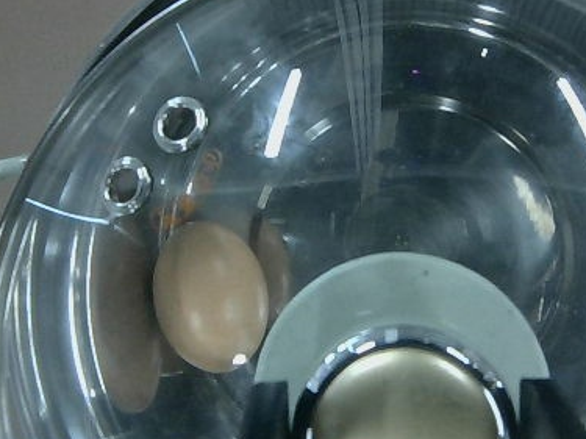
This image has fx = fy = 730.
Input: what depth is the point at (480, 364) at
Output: It's roughly 141 mm from the lens.
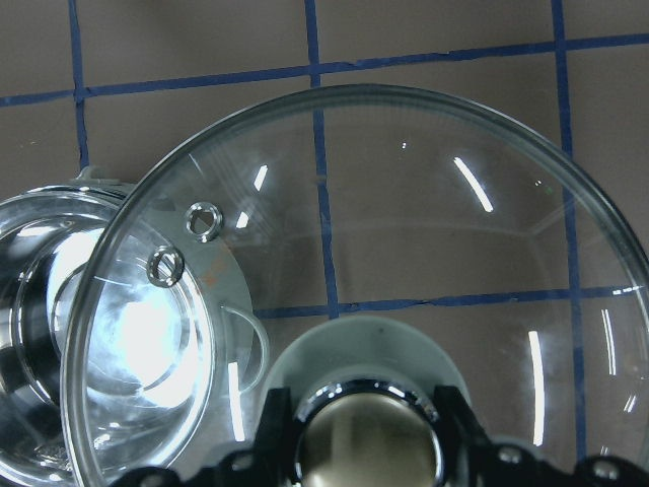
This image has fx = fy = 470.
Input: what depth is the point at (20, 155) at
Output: It's roughly 487 mm from the lens.
